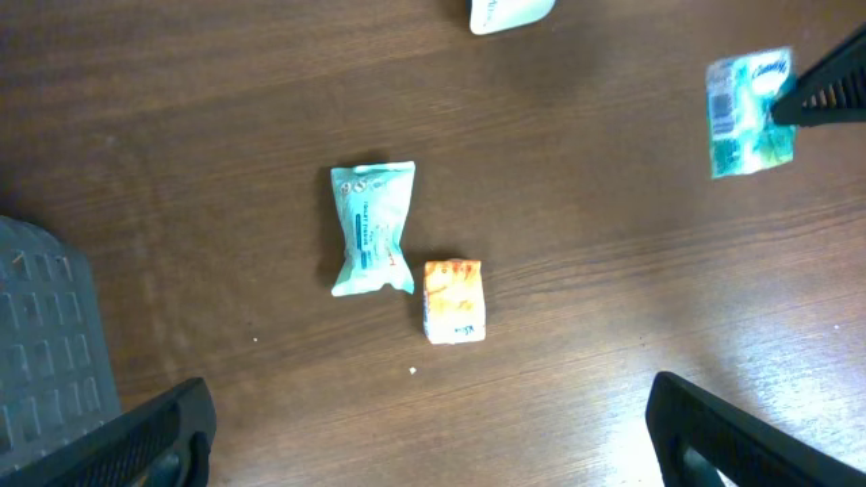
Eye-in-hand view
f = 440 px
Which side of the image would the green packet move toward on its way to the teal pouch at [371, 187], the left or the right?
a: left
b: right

a

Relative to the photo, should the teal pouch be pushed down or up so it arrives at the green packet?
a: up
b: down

a

